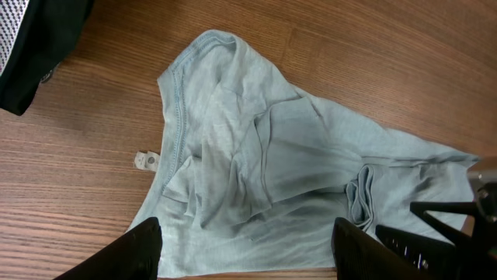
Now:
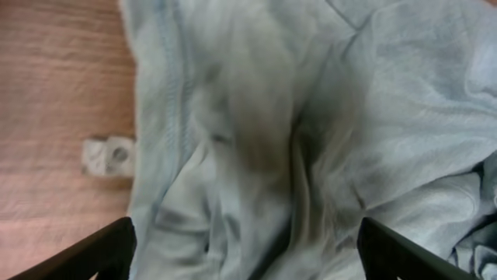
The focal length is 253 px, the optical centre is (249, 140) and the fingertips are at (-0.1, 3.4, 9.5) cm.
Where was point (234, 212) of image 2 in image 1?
[200, 192]
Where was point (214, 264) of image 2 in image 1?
[189, 220]
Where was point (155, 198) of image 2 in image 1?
[164, 182]
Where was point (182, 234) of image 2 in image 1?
[174, 201]
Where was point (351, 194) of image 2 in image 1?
[263, 192]
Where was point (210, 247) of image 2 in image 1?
[187, 210]
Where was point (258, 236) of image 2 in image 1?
[210, 203]
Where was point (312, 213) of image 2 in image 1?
[236, 194]
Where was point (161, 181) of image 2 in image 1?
[167, 174]
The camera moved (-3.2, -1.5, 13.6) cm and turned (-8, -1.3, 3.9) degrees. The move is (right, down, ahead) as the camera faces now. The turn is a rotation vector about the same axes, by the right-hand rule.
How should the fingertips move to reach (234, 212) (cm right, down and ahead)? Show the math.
In image 1: (200, 192)
Lens distortion: small
Corrected for the turn = (200, 192) rotated by (8, 1.3, -3.9) degrees = (209, 159)
Parallax in y = 159 − 212 = -53 px
Pixels from centre = 159 − 140 = 19 px
Depth = (focal length × move down − pixels from centre × move ahead) / parallax = (253 × (-1.5) − 19 × 13.6) / (-53) = (-379.5 − 258.4) / (-53) = -637.9 / (-53) = 12.0 cm
Right of the camera = (x − centre x) × depth / focal length = (234 − 249) × 12.0 / 253 = -0.7 cm
Down from the camera = (y − centre y) × depth / focal length = (212 − 140) × 12.0 / 253 = 3.4 cm
From the fingertips = (right, down, depth) − fingertips = (-0.7, 3.4, 12.0) − (-0.1, 3.4, 9.5) = (-0.6, 0.0, 2.5) cm
Between the fingers? no
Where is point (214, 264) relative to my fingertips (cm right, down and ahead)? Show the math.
In image 1: (189, 220)
Lens distortion: small
Corrected for the turn = (189, 220) rotated by (8, 1.3, -3.9) degrees = (201, 186)
Parallax in y = 186 − 264 = -78 px
Pixels from centre = 186 − 140 = 46 px
Depth = (focal length × move down − pixels from centre × move ahead) / parallax = (253 × (-1.5) − 46 × 13.6) / (-78) = (-379.5 − 625.6) / (-78) = -1005.1 / (-78) = 12.9 cm
Right of the camera = (x − centre x) × depth / focal length = (214 − 249) × 12.9 / 253 = -1.8 cm
Down from the camera = (y − centre y) × depth / focal length = (264 − 140) × 12.9 / 253 = 6.3 cm
From the fingertips = (right, down, depth) − fingertips = (-1.8, 6.3, 12.9) − (-0.1, 3.4, 9.5) = (-1.7, 2.9, 3.4) cm
Between the fingers? no
